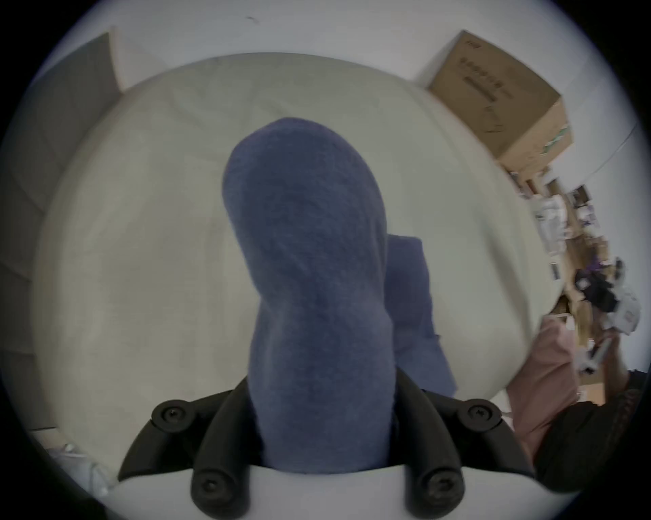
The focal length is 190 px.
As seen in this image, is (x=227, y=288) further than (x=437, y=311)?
No

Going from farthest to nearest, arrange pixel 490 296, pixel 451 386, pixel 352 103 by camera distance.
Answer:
pixel 352 103 > pixel 490 296 > pixel 451 386

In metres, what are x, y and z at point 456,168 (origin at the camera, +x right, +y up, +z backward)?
(0.291, 0.207, -0.335)

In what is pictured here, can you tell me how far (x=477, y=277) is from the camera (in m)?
0.234

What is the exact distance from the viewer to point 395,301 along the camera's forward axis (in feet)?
0.612

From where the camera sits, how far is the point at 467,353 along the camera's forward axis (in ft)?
0.622

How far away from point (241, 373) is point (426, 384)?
191 millimetres

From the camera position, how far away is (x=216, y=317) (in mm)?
150

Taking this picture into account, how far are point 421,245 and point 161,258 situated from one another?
30.0cm

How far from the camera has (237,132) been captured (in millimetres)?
228

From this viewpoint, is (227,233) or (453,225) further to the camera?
(453,225)

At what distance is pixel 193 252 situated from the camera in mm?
163

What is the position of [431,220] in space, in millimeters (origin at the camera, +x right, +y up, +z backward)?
(151, 57, -246)

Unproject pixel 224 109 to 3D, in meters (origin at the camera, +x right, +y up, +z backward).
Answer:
(-0.183, 0.275, -0.246)

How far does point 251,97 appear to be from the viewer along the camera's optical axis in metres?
0.273

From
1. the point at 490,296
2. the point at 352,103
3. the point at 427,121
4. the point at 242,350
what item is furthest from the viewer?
the point at 427,121

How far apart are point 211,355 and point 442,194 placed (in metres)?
0.387

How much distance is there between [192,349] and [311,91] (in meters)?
0.503

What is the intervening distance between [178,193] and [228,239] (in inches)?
3.87

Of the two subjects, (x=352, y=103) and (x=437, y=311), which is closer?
(x=437, y=311)

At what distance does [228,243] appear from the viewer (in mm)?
174

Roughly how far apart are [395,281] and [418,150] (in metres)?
0.290

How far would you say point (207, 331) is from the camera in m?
0.144
